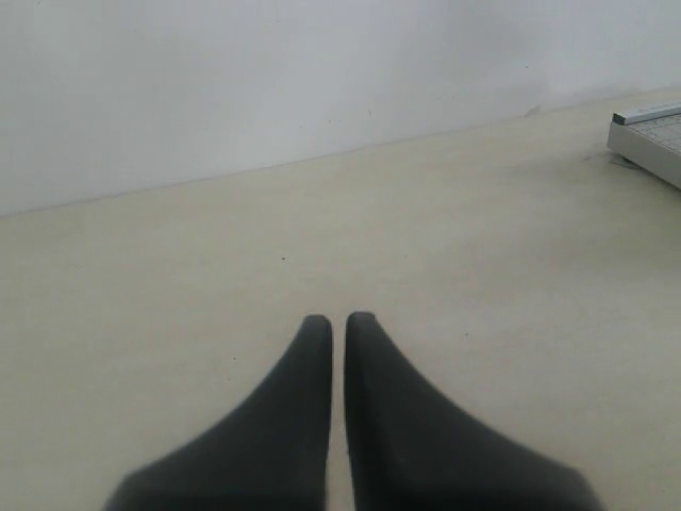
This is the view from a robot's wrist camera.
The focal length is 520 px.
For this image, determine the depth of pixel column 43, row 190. 26.0 inches
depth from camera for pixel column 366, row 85 26.0 inches
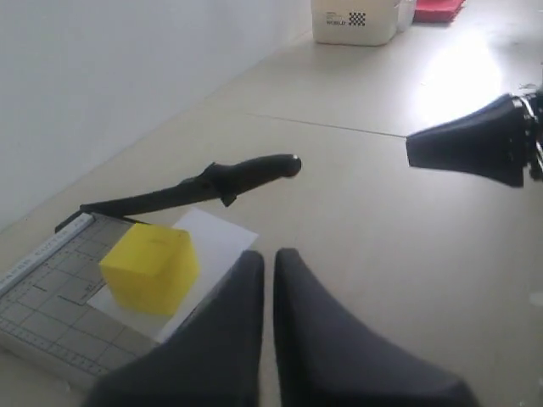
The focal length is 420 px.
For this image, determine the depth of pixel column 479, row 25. 47.2 inches
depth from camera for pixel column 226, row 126 32.6 inches
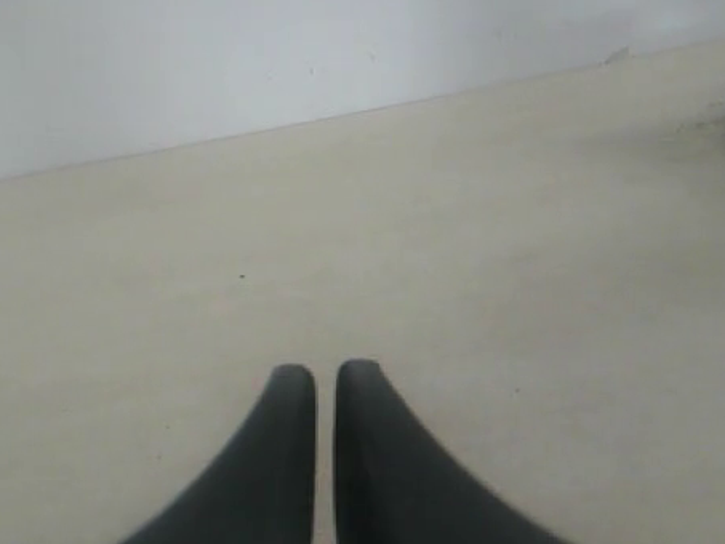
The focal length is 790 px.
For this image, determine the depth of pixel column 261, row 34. 25.2 inches
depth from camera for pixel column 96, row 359 17.4 inches
